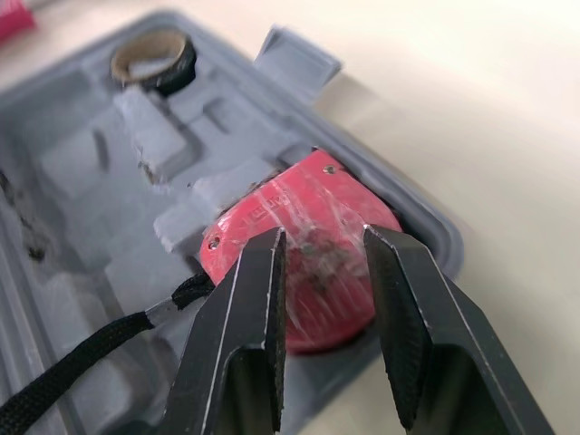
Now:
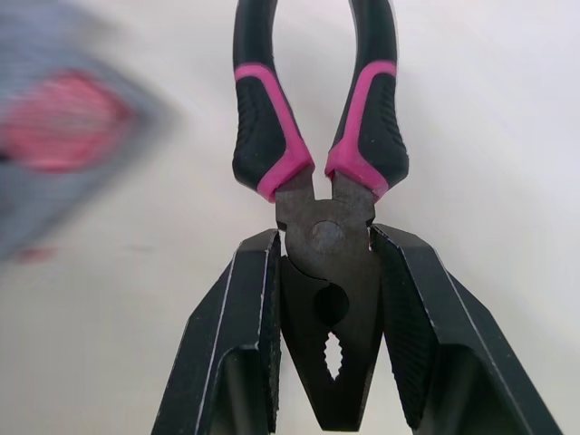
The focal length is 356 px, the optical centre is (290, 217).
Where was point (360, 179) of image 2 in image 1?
moved
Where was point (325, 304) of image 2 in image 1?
moved
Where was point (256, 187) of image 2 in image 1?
moved
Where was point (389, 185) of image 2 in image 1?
moved
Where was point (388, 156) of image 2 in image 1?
moved
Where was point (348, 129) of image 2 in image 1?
moved
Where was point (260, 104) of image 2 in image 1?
moved
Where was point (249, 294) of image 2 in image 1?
on the gripper
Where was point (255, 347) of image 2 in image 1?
on the gripper
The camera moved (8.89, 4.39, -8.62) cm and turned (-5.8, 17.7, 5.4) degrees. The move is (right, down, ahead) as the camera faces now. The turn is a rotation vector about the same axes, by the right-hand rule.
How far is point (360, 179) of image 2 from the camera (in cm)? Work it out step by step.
In image 1: it moved, so can't triangulate
Depth by eye ~ 9.1 cm
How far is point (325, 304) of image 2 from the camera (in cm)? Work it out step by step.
In image 1: it moved, so can't triangulate
Depth by eye ~ 8.4 cm
